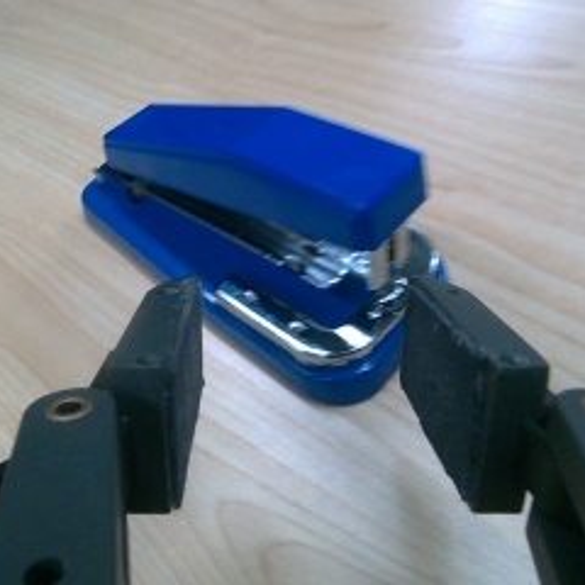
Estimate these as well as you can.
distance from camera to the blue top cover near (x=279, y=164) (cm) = 12.2
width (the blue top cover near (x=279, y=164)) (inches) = 1.1
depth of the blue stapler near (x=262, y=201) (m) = 0.129
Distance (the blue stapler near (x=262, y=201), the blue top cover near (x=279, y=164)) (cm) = 1.1
